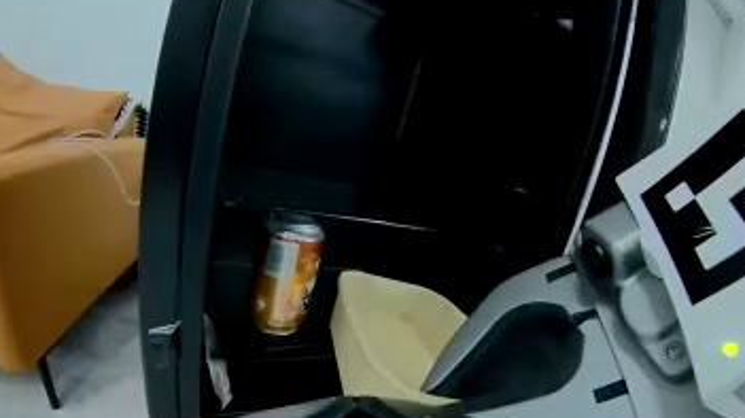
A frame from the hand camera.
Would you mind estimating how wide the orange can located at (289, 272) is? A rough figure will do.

5cm

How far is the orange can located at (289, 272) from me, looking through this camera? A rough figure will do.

29cm

